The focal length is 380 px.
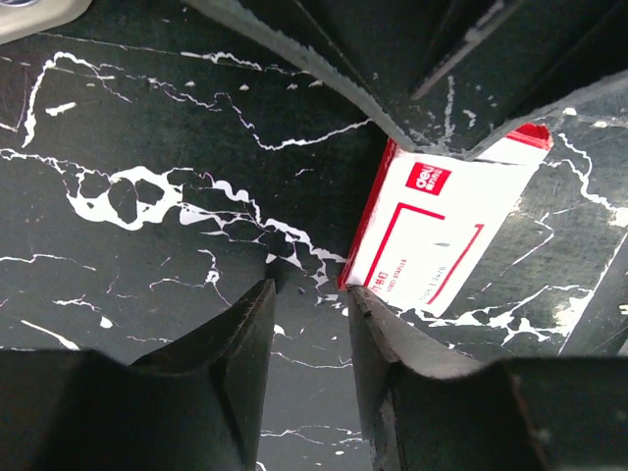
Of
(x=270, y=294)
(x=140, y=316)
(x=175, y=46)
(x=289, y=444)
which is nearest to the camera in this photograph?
(x=175, y=46)

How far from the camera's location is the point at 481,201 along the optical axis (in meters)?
0.11

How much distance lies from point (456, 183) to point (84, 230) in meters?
0.14

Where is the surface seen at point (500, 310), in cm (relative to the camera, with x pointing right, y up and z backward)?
(7.5, -2.9, -15.3)

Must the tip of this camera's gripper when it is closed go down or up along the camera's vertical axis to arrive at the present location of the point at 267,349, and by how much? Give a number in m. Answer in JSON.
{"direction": "down", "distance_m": 0.018}

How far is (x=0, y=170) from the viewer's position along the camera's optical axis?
0.451 feet

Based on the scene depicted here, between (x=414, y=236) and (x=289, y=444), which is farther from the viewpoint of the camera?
(x=289, y=444)

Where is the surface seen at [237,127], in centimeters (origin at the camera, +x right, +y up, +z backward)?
(-2.5, 3.7, -12.6)

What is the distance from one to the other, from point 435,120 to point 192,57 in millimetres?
79

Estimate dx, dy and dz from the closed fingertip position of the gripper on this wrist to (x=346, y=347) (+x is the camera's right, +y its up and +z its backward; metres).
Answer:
(0.016, -0.028, -0.017)

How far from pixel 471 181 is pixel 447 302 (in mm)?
52

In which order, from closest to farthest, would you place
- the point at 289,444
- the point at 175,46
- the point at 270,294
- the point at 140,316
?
the point at 175,46 < the point at 270,294 < the point at 140,316 < the point at 289,444

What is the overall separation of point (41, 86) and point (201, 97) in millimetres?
53

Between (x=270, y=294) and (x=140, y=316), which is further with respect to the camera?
(x=140, y=316)

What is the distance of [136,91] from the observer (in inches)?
4.81

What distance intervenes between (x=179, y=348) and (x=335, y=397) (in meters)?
0.12

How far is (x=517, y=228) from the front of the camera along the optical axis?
0.14 meters

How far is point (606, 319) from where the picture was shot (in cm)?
16.1

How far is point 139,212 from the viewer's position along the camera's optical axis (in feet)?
0.47

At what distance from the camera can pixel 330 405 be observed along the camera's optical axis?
18.4 cm

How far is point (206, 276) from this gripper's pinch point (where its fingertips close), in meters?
0.04

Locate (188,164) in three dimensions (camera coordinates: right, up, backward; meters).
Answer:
(-0.044, 0.026, -0.132)

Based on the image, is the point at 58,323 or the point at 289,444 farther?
the point at 289,444

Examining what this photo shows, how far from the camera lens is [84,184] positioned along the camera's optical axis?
0.14 metres

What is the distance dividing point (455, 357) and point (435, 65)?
5.5 centimetres

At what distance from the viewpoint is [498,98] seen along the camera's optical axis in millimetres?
72

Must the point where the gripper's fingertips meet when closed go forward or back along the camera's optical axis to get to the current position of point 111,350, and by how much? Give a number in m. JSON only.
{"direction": "forward", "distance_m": 0.027}
